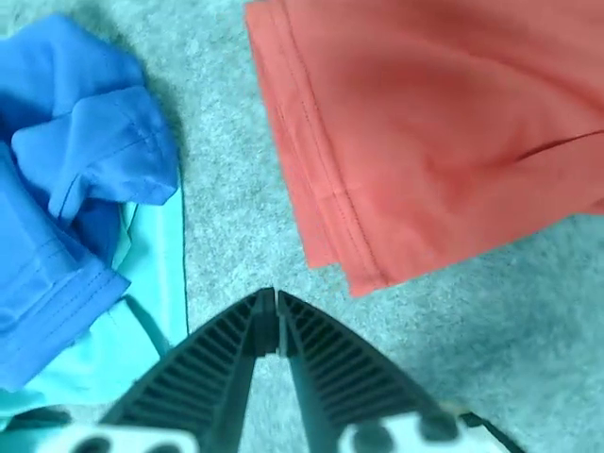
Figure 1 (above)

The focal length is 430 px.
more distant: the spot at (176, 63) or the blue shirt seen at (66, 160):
the spot at (176, 63)
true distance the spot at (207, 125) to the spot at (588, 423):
23.2 cm
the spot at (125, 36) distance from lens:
17.9 cm
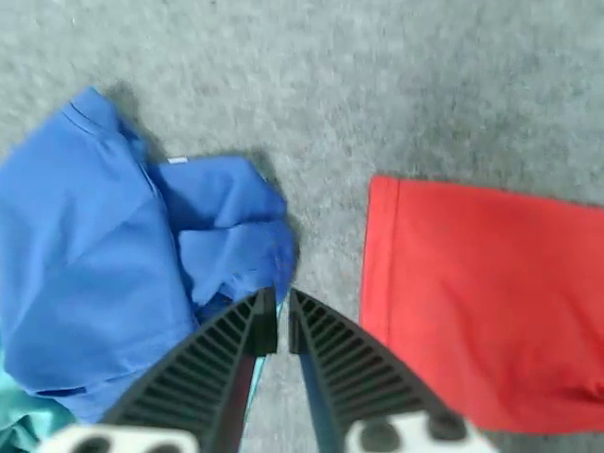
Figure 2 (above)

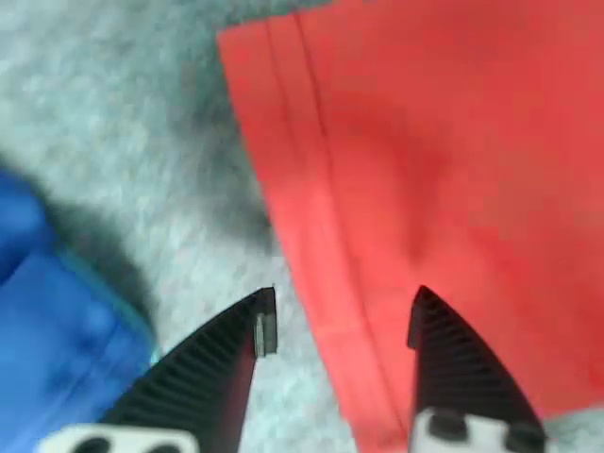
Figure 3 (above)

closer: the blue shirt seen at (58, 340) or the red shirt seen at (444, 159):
the blue shirt
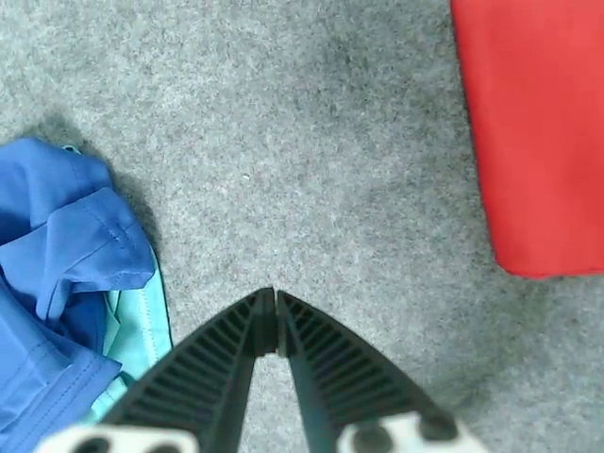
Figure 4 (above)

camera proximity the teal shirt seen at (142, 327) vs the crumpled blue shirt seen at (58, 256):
the crumpled blue shirt
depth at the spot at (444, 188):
18.4 cm
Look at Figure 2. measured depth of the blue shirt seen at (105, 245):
26.0 cm
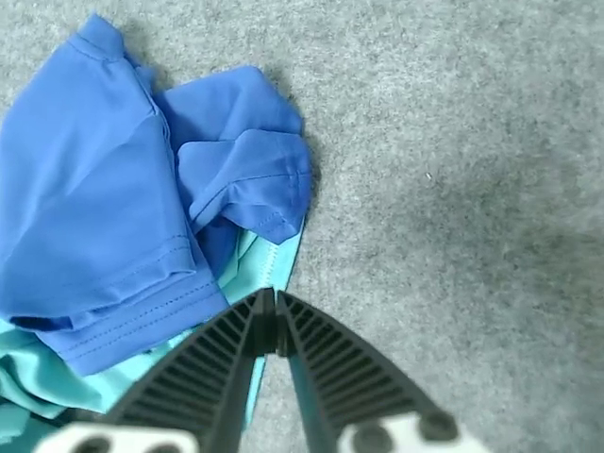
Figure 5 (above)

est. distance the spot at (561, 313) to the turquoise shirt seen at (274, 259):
11.4 cm
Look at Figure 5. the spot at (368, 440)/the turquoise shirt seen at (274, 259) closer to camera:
the spot at (368, 440)
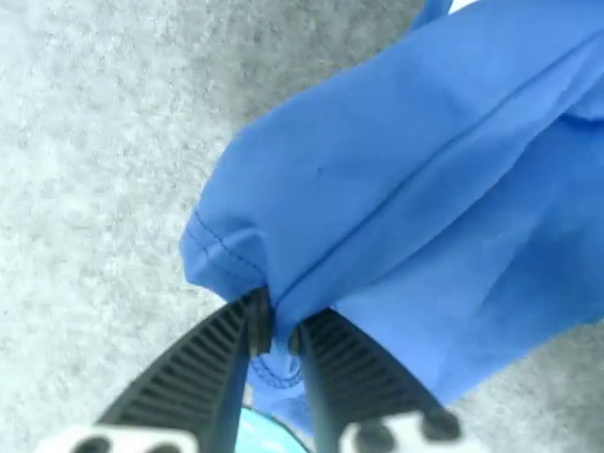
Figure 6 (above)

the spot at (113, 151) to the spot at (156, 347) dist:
11.0 cm
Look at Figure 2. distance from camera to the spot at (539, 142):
25.4 cm
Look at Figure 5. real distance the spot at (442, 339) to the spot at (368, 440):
11.2 cm
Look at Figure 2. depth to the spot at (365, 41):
25.0 cm
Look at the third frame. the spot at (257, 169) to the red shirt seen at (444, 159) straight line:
7.3 cm
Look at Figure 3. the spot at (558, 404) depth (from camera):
18.4 cm
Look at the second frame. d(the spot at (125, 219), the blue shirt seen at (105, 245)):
2.0 cm
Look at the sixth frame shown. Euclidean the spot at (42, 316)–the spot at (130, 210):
8.9 cm
